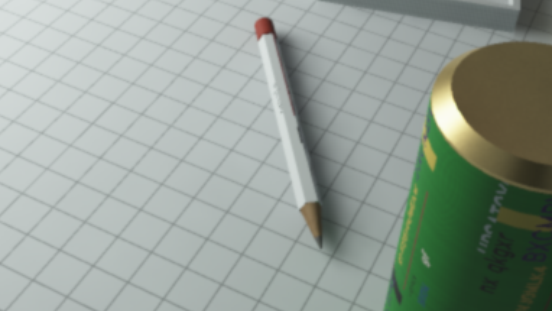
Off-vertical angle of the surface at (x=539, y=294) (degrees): 0 degrees
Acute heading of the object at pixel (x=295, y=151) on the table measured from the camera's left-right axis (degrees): 81 degrees
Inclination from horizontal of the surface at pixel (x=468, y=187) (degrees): 90 degrees
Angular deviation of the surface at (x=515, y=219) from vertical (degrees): 0 degrees
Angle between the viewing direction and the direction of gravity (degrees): 44 degrees
